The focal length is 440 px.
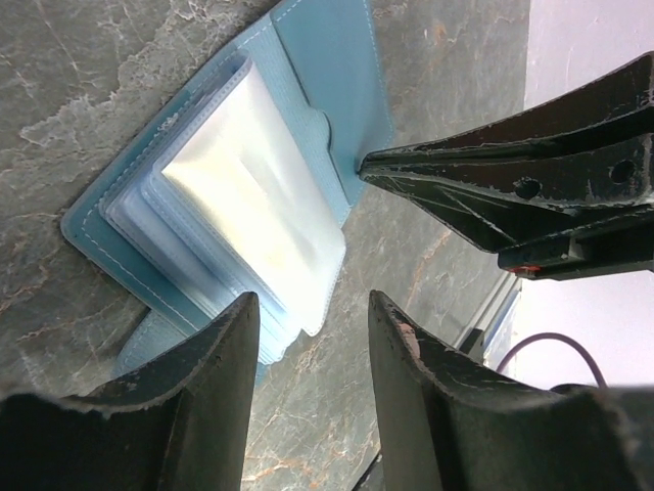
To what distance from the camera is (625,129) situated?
0.492 feet

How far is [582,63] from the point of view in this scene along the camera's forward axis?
0.50 m

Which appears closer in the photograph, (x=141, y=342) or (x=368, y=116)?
(x=141, y=342)

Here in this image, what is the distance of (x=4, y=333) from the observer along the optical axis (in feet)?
0.35

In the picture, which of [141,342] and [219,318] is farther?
[141,342]

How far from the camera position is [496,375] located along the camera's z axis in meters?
0.08

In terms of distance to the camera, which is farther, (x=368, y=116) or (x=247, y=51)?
(x=368, y=116)

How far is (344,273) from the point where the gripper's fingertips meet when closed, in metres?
0.09

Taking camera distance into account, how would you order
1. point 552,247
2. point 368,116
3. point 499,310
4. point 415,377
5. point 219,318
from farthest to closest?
point 499,310
point 368,116
point 552,247
point 219,318
point 415,377

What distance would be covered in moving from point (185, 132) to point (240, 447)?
87 millimetres

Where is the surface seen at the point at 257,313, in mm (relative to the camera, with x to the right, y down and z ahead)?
(-21, 21, 134)

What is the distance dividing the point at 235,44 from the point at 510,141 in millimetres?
110

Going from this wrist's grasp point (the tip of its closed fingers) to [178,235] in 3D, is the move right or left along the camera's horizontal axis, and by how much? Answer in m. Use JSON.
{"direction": "left", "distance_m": 0.040}

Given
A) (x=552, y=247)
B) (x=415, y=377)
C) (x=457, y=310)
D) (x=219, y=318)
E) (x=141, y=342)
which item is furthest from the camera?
(x=457, y=310)

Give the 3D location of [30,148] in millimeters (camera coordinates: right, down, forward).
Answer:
(-73, -24, 107)

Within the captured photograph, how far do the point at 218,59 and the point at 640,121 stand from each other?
14.0 cm

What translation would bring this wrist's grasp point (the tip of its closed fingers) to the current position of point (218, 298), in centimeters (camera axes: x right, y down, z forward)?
(-3.3, -0.1, 0.3)

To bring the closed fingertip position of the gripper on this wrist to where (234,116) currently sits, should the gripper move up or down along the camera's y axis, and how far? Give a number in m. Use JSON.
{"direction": "up", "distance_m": 0.060}

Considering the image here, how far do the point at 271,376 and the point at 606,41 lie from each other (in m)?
0.51

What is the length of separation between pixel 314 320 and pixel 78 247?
92 mm

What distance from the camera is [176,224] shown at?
13.0 centimetres

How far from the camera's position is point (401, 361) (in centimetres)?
8.9

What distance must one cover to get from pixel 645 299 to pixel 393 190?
0.50 m

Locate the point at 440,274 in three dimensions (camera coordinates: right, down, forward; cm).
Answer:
(9.2, 2.4, 35.9)

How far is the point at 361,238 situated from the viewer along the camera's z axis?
246 millimetres

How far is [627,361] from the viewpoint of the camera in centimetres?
59.5

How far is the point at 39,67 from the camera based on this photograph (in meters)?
0.11
